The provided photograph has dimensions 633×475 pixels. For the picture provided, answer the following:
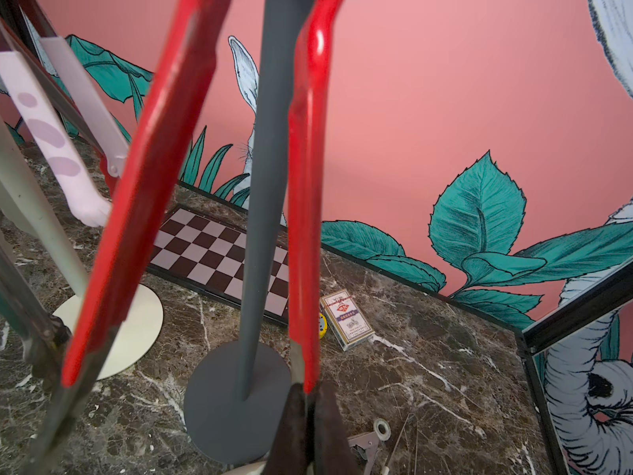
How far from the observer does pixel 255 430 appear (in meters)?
0.321

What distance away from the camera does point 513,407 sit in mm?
444

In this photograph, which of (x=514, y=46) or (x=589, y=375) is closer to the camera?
(x=514, y=46)

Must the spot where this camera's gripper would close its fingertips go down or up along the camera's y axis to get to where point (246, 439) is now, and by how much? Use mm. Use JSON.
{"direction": "down", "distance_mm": 175}

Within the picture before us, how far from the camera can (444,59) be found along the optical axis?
39.6cm

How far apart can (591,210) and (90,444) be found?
0.748 m

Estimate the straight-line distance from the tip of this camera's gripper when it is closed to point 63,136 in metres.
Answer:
0.192

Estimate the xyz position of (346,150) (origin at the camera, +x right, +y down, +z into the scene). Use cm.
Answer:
(5.5, -15.0, 50.2)

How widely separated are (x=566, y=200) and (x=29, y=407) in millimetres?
779

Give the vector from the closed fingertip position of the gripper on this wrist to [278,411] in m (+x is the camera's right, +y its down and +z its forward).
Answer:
(-0.047, 0.160, 0.248)

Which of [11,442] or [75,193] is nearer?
[75,193]

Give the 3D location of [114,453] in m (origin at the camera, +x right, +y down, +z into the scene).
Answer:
(-0.220, 0.219, 0.274)

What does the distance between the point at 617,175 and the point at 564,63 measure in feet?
0.583

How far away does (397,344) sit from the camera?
18.34 inches

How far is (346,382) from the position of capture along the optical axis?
39.6cm

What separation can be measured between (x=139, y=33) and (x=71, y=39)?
6.76 inches

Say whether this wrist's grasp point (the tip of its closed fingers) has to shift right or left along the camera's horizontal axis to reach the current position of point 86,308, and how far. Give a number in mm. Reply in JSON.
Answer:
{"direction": "left", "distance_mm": 58}

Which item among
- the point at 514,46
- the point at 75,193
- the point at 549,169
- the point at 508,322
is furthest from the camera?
the point at 508,322

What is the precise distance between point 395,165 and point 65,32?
688mm

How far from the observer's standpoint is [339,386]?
38.9cm

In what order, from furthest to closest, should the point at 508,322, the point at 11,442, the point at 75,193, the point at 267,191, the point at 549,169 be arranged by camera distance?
the point at 508,322 > the point at 549,169 > the point at 11,442 > the point at 75,193 > the point at 267,191

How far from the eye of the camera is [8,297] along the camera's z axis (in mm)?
151

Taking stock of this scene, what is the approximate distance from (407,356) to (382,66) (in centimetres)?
43.7

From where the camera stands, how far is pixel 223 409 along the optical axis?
1.070 feet

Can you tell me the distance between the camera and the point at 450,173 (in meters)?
0.475

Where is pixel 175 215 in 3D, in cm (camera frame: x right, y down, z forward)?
(-26.7, -3.8, 48.9)

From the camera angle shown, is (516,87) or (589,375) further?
(589,375)
